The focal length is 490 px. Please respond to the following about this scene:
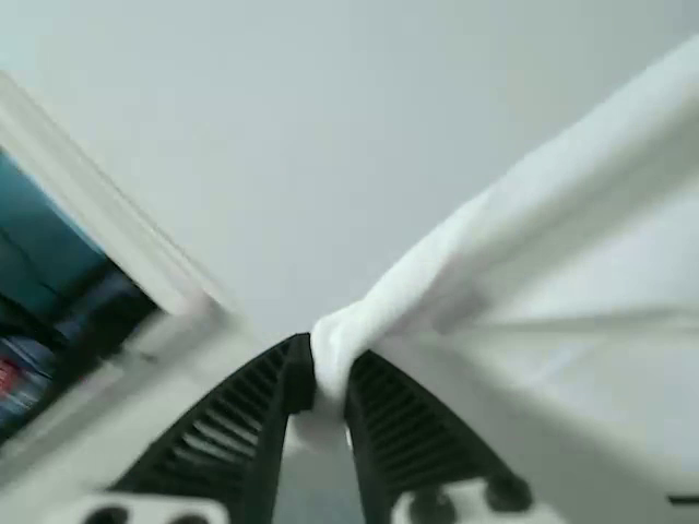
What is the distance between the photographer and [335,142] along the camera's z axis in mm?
524

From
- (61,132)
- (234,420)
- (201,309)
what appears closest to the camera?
(234,420)

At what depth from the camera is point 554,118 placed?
1.601 ft

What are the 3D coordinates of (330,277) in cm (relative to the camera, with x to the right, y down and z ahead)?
(-2.1, 2.0, 60.1)

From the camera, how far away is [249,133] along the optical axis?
1.733ft

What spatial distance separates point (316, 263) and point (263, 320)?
0.114 metres

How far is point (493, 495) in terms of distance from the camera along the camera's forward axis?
0.247ft

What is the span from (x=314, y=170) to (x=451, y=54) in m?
0.181

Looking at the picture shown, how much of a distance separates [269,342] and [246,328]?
36mm

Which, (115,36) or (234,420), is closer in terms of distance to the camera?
(234,420)

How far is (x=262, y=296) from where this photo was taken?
0.625 m

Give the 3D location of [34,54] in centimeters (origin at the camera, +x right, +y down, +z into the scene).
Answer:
(-32.5, -21.5, 51.0)

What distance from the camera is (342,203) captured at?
1.821ft

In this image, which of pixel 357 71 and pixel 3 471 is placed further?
pixel 3 471

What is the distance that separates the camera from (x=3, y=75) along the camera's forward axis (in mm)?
518

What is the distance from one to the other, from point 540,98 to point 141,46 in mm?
400

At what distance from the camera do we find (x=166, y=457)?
8.6cm

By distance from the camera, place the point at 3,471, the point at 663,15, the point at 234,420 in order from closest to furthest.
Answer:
the point at 234,420 < the point at 663,15 < the point at 3,471

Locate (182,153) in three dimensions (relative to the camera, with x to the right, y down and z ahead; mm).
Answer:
(-181, -119, 544)

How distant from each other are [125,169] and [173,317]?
0.191 metres

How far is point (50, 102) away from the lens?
1.735ft

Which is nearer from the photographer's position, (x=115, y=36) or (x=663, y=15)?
(x=663, y=15)

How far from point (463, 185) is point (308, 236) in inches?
7.28
